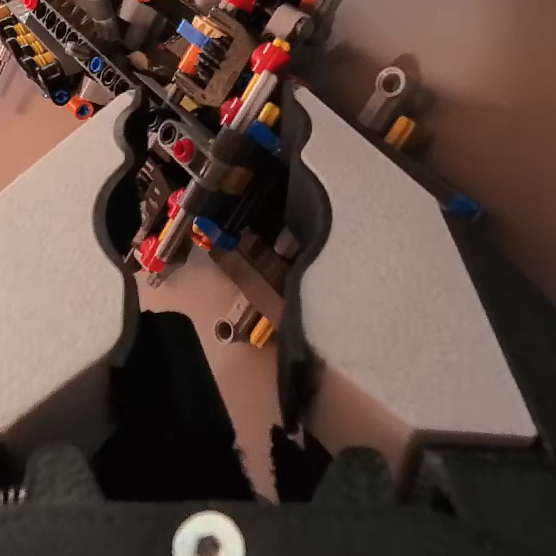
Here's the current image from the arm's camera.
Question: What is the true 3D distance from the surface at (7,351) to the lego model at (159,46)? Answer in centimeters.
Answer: 13.5 cm

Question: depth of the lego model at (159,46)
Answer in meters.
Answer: 0.175 m

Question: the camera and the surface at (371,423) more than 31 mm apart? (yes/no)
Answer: yes

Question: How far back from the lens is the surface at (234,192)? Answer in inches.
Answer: 5.7 in

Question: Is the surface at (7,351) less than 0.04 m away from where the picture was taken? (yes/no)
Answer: no

